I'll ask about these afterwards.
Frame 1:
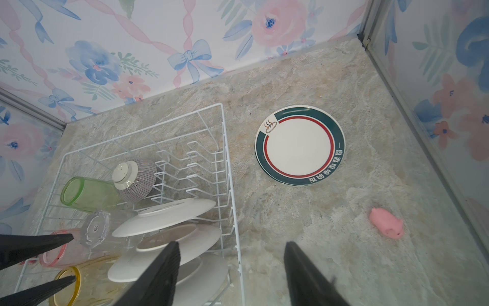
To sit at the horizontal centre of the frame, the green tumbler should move right.
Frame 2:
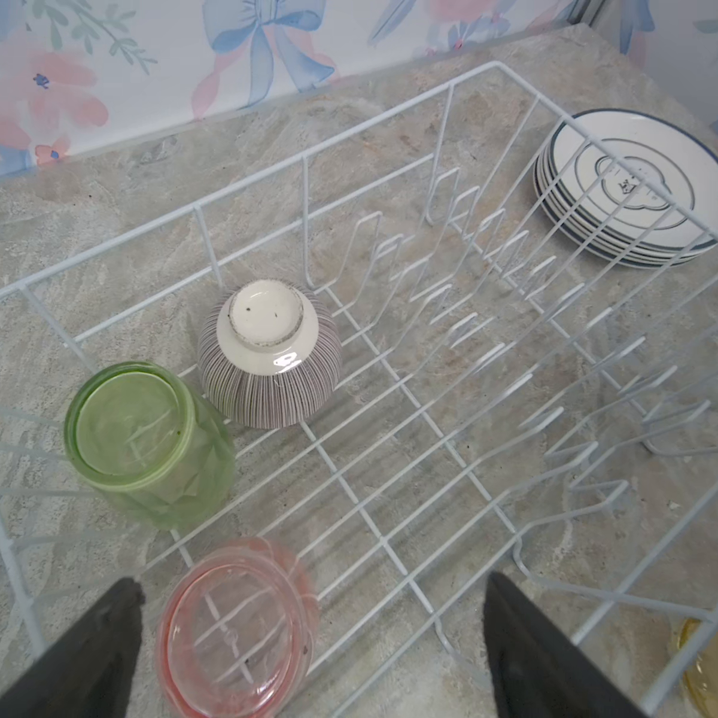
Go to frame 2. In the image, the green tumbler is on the left.
